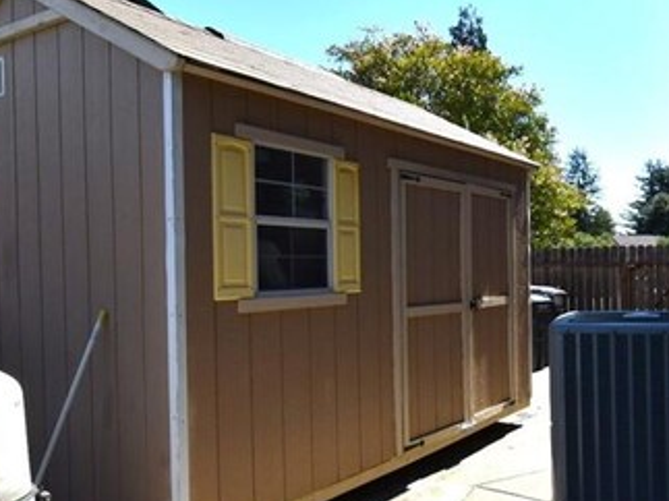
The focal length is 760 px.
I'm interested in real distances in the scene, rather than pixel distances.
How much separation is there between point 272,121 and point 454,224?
2.11 metres

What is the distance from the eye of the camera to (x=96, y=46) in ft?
13.7

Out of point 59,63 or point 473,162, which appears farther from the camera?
point 473,162

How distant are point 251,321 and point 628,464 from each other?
81.7 inches

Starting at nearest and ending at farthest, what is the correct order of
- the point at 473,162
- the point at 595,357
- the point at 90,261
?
the point at 595,357, the point at 90,261, the point at 473,162

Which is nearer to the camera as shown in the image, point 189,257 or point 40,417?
point 189,257

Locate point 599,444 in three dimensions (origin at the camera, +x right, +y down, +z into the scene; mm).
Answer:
(1298, 954, 3540)

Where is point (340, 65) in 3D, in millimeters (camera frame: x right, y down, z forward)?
(249, -5250, 21983)

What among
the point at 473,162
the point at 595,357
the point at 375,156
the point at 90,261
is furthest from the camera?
the point at 473,162

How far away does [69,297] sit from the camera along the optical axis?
4347mm

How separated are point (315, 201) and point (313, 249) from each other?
290mm

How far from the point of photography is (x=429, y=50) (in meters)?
19.9

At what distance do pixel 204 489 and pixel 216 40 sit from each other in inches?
114

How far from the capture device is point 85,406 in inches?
167

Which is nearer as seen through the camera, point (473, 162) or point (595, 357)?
point (595, 357)

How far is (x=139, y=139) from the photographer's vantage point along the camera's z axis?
13.0 feet

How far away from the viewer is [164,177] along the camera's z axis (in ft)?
12.6

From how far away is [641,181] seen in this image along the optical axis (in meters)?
53.3

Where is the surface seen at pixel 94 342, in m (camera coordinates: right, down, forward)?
(-1.19, 0.47, 4.11)

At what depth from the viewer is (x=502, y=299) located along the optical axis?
6.61 metres

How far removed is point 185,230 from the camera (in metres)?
3.82

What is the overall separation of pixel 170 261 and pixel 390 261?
1826 millimetres

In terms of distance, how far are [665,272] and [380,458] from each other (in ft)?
28.5
